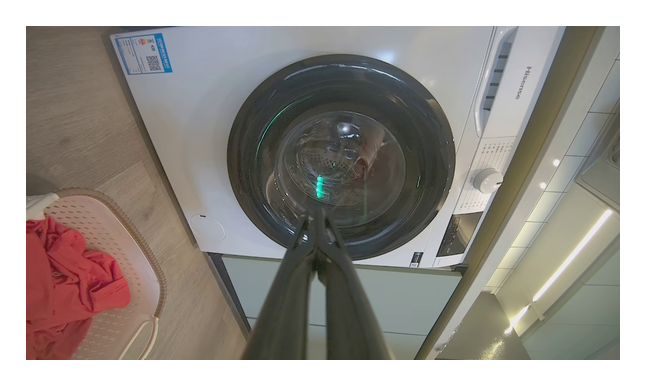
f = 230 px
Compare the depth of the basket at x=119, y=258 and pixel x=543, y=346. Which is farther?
pixel x=543, y=346
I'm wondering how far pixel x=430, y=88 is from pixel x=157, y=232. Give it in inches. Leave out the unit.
28.8
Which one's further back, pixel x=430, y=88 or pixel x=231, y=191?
pixel x=231, y=191
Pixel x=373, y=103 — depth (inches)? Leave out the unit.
16.3
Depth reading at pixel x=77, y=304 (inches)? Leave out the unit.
13.7
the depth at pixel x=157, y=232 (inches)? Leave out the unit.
23.5
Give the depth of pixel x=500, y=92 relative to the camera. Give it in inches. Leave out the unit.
16.5
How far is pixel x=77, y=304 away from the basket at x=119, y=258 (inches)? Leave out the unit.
3.4
